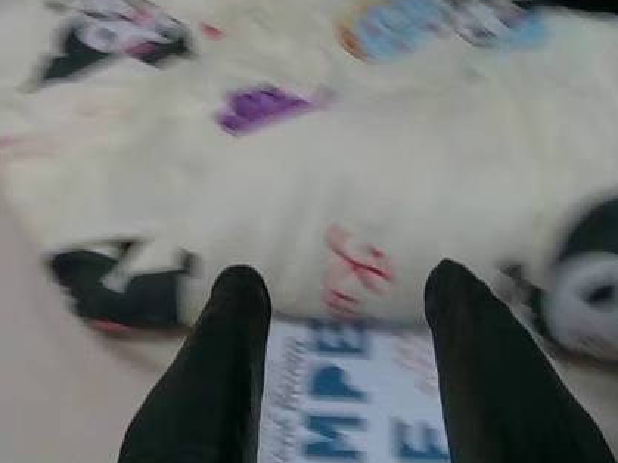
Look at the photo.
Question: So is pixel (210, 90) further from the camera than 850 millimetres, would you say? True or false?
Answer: False

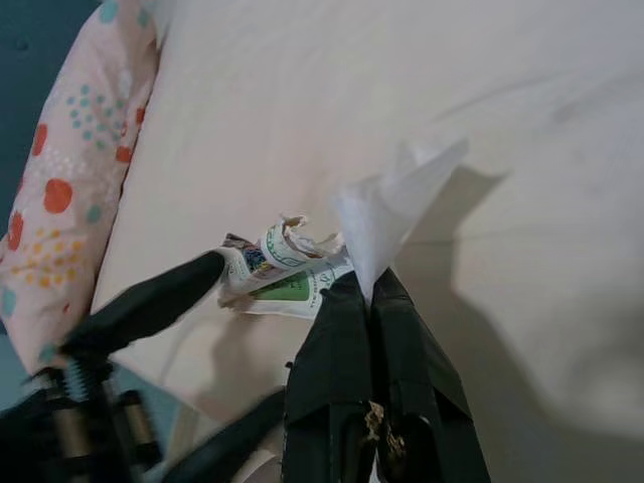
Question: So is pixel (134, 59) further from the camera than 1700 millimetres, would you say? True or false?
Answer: False

